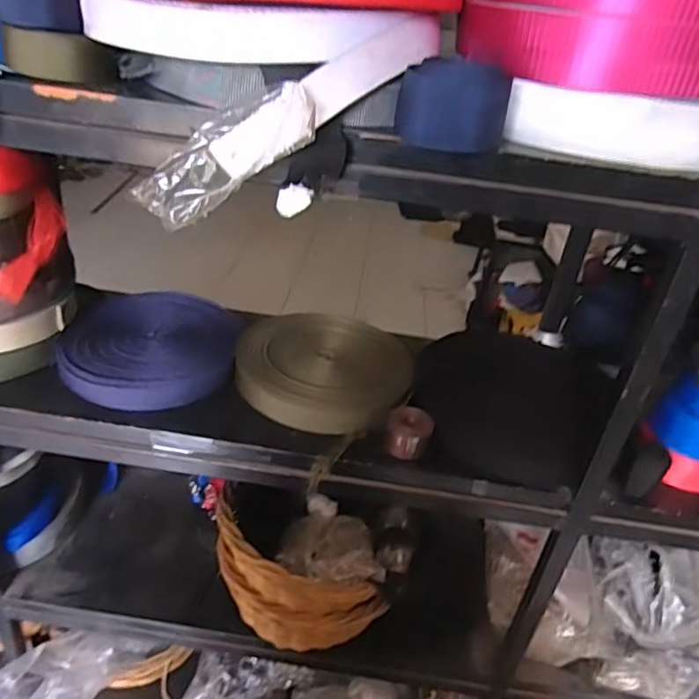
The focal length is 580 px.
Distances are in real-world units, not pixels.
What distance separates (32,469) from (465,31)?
2.061 ft

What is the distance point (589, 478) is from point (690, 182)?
0.241m

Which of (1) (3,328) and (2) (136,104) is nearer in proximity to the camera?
(2) (136,104)

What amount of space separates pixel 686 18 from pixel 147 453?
19.50 inches

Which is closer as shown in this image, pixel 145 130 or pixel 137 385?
pixel 145 130

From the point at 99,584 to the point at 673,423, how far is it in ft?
2.047

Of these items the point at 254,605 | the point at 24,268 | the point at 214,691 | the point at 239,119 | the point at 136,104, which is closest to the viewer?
the point at 239,119

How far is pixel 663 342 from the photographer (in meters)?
0.404

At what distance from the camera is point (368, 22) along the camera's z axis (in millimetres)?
342

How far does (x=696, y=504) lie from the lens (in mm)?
538

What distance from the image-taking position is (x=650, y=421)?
0.527m

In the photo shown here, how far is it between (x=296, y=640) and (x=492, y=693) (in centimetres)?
22.8

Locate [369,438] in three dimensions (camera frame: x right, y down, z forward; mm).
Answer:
(17, 78, 512)

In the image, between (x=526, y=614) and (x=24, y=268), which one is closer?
(x=24, y=268)

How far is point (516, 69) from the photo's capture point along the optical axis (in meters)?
0.383

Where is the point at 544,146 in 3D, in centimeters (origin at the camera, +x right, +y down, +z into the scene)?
(12.5, -13.0, 37.4)

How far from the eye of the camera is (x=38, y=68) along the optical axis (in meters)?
0.377

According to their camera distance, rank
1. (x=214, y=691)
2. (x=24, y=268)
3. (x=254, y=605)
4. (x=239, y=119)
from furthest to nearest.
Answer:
(x=214, y=691)
(x=254, y=605)
(x=24, y=268)
(x=239, y=119)

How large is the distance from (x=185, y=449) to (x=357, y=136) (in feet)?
0.999

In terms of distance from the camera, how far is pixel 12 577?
2.156 feet

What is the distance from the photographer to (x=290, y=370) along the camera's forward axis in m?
0.562

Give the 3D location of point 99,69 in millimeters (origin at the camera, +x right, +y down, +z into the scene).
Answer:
(-165, -184, 384)

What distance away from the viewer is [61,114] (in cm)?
36.3
